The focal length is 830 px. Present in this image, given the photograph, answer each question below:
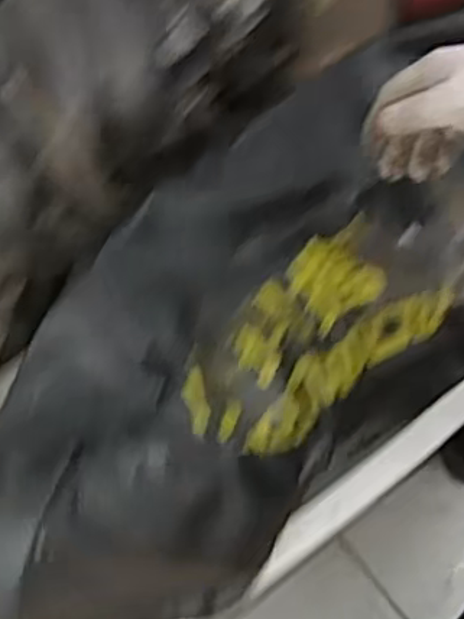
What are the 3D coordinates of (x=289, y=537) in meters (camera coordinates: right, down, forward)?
(0.062, 0.246, 0.876)

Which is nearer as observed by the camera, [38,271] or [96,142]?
[96,142]

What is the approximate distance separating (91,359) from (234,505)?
0.21 metres

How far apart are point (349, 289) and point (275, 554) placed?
0.32 metres

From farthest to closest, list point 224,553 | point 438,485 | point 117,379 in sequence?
point 438,485 > point 224,553 > point 117,379

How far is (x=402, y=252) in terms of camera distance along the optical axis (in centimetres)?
77.2

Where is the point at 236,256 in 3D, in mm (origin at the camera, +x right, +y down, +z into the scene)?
(4, -47, 763)

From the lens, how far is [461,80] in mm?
612

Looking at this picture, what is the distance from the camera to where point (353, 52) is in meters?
0.77

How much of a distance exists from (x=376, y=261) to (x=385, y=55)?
7.31 inches

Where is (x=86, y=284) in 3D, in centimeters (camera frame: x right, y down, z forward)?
(-12.9, -2.1, 72.9)

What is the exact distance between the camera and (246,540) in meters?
0.83

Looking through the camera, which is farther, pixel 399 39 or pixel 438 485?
pixel 438 485

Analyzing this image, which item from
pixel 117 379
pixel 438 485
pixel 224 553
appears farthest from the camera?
pixel 438 485

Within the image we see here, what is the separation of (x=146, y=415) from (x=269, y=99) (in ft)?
1.42

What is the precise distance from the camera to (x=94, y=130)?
763mm

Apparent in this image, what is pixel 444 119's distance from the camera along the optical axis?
2.028 ft

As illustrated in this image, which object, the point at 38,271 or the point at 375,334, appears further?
the point at 38,271

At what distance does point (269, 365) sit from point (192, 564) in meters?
0.24

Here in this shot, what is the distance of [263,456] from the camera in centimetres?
73.0

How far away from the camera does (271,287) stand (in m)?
0.77

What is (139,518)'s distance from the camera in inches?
29.28

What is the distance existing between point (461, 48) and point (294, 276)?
24.1cm
